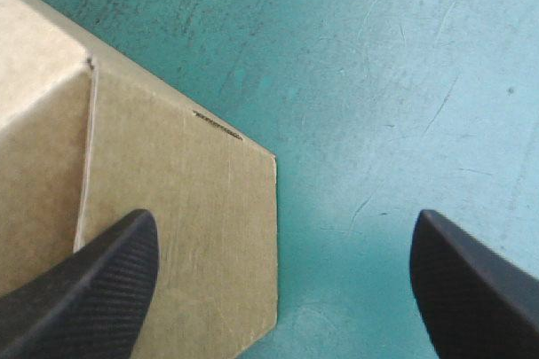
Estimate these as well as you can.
Work out how far the gripper fingertips are from the box at [97, 141]. In cm, please. Number only.

5.6

